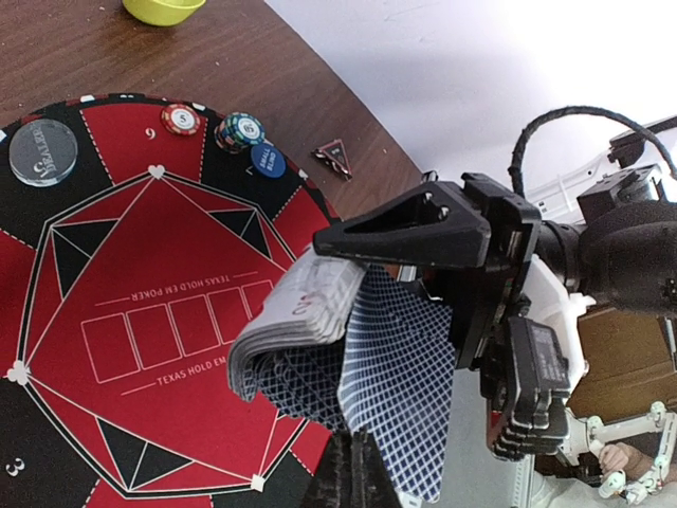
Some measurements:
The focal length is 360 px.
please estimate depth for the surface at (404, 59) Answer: Roughly 0.591 meters
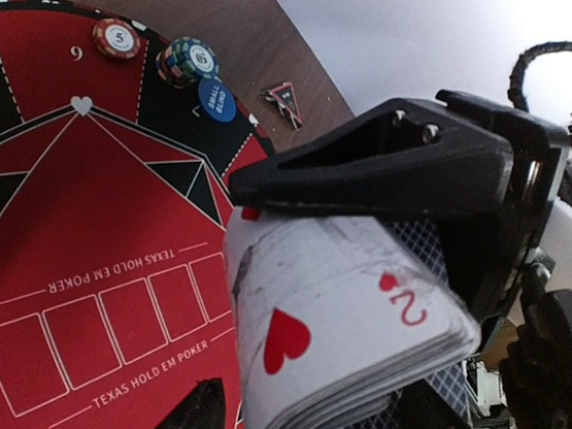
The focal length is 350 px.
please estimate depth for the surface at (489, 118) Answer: Roughly 0.101 meters
